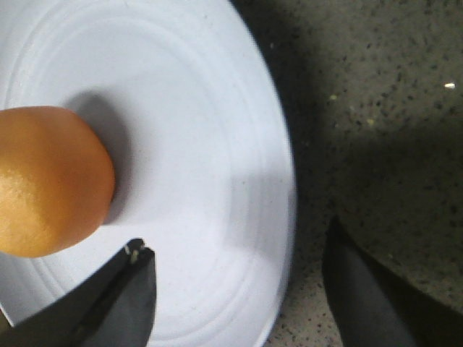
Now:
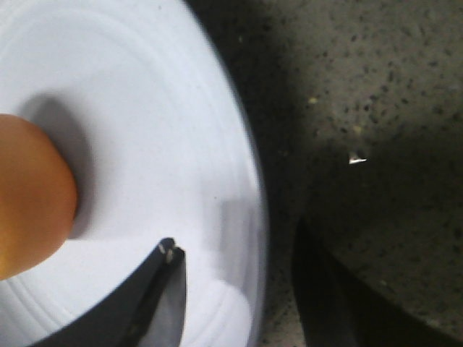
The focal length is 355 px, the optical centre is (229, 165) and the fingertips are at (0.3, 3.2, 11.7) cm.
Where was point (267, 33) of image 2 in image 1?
[295, 41]
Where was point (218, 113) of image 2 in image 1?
[251, 108]
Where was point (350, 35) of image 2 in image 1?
[366, 43]
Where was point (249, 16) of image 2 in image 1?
[280, 27]
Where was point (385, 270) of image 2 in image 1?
[391, 244]
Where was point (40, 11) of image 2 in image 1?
[93, 17]
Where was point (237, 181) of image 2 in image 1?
[265, 166]
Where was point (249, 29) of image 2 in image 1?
[279, 37]
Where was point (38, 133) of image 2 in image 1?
[83, 124]
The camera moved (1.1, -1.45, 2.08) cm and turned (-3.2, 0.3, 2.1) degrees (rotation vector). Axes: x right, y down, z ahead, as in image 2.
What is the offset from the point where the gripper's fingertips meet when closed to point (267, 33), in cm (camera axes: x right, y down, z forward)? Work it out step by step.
Match in image 1: (295, 41)
Lens distortion: small
With the camera's turn undone = (295, 41) rotated by (3.2, -0.3, -2.1) degrees = (289, 16)
Shift in x = 289 - 267 = 22 px
Pixels from centre = 289 - 229 = 60 px
Depth = (focal length * move right - pixels from centre * move ahead) / shift = (355 * 1.1 - 60 * 2.08) / 22 = (390.5 - 124.8) / 22 = 265.7 / 22 = 12.1 cm
Right of the camera = (x - centre x) * depth / focal length = (267 - 229) * 12.1 / 355 = 1.3 cm
Down from the camera = (y - centre y) * depth / focal length = (33 - 165) * 12.1 / 355 = -4.5 cm
From the fingertips = (right, down, depth) - fingertips = (1.3, -4.5, 12.1) - (0.3, 3.2, 11.7) = (1.0, -7.7, 0.4) cm
Between the fingers? no
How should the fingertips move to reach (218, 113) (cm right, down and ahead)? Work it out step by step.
Match in image 1: (251, 108)
Lens distortion: small
With the camera's turn undone = (251, 108) rotated by (3.2, -0.3, -2.1) degrees = (247, 87)
Shift in x = 247 - 218 = 29 px
Pixels from centre = 247 - 229 = 18 px
Depth = (focal length * move right - pixels from centre * move ahead) / shift = (355 * 1.1 - 18 * 2.08) / 29 = (390.5 - 37.44) / 29 = 353.06 / 29 = 12.2 cm
Right of the camera = (x - centre x) * depth / focal length = (218 - 229) * 12.2 / 355 = -0.4 cm
Down from the camera = (y - centre y) * depth / focal length = (113 - 165) * 12.2 / 355 = -1.8 cm
From the fingertips = (right, down, depth) - fingertips = (-0.4, -1.8, 12.2) - (0.3, 3.2, 11.7) = (-0.7, -5.0, 0.5) cm
Between the fingers? no
